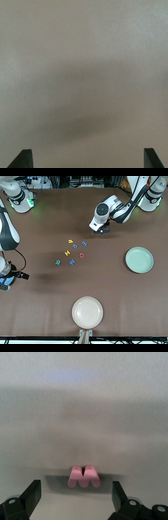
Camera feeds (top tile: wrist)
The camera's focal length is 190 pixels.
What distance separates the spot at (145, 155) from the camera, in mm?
Its depth is about 138 millimetres.
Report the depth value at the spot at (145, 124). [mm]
Roughly 341 millimetres from the viewpoint.
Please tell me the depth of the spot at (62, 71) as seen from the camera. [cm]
35.0 centimetres or so.
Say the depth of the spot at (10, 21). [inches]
It's 13.7 inches away.
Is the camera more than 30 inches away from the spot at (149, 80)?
No
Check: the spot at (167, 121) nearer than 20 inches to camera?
Yes
